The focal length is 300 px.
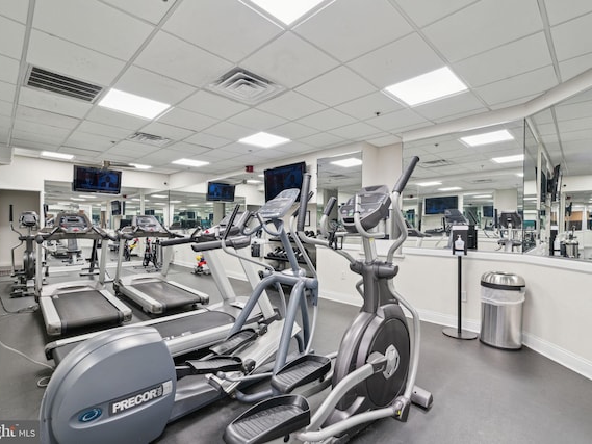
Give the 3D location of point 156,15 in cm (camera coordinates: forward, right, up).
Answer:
(213, -99, 147)

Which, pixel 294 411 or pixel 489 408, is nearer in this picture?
pixel 294 411

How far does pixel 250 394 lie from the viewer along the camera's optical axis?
223 centimetres

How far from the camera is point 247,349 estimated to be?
100 inches

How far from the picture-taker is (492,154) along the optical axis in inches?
169

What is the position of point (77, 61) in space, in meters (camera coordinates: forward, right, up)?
(2.77, -2.01, 1.47)

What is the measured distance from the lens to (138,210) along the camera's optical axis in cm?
1032

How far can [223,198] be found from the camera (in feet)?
27.2

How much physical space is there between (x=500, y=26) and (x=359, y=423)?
2824 mm

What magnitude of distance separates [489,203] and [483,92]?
5.77 feet

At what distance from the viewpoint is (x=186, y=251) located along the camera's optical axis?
28.6 feet

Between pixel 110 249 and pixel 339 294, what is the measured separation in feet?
34.6

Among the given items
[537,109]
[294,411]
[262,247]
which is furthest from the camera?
[262,247]

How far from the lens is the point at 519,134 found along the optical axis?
146 inches

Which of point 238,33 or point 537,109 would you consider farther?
point 537,109

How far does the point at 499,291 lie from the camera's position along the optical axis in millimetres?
3108

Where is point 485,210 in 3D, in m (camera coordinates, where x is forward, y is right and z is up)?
(4.27, 2.74, 0.17)

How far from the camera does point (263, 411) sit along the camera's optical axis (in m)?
1.50

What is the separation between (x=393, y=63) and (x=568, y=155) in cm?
294

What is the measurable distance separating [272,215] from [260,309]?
122 centimetres

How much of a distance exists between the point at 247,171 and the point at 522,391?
6.29 meters

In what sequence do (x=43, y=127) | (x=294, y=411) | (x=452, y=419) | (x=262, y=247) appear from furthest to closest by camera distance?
(x=262, y=247) → (x=43, y=127) → (x=452, y=419) → (x=294, y=411)

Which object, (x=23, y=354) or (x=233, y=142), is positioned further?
(x=233, y=142)
